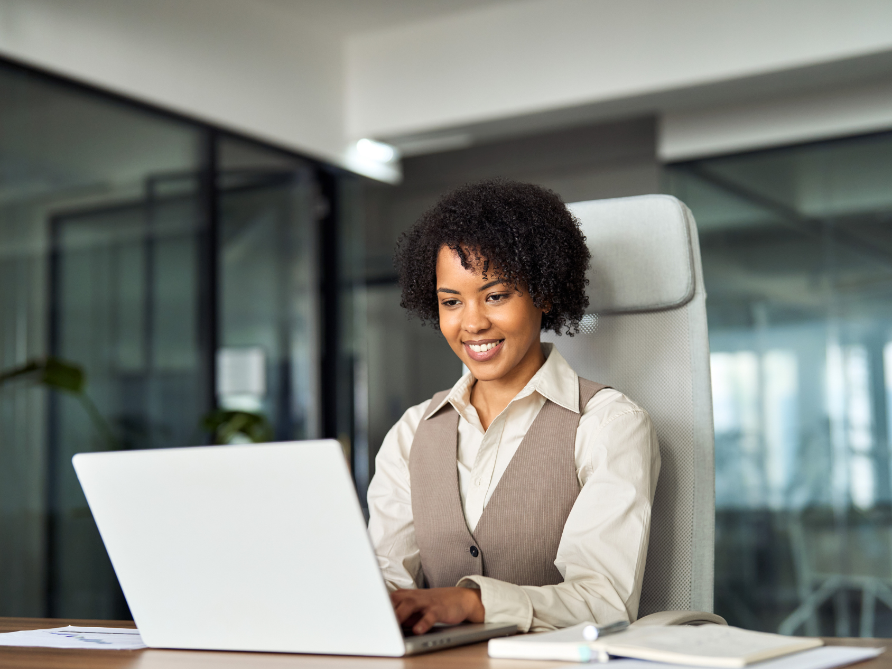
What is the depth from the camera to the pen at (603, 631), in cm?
96.0
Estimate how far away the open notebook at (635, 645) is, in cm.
91.5
